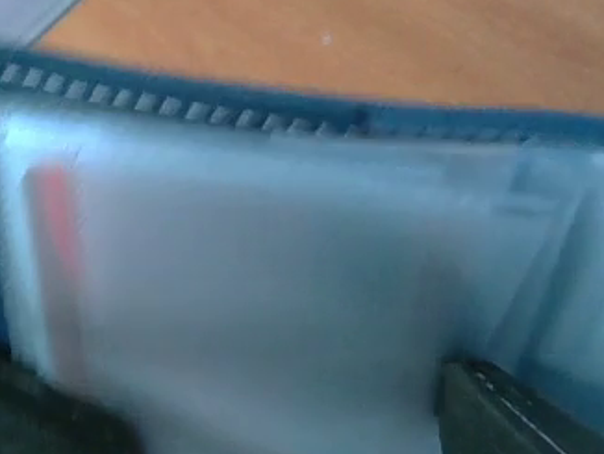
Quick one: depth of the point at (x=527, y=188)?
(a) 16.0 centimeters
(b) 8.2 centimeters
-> (b) 8.2 centimeters
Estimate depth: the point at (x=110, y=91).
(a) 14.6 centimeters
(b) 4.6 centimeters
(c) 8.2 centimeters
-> (c) 8.2 centimeters
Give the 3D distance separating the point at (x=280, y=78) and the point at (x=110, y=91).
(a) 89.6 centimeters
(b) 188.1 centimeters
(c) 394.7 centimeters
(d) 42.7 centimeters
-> (d) 42.7 centimeters
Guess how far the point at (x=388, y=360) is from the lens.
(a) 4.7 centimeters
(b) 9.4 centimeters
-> (b) 9.4 centimeters
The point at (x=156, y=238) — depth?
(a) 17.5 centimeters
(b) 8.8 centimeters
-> (b) 8.8 centimeters
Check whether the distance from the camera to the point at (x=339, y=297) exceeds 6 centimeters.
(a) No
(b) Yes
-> (b) Yes
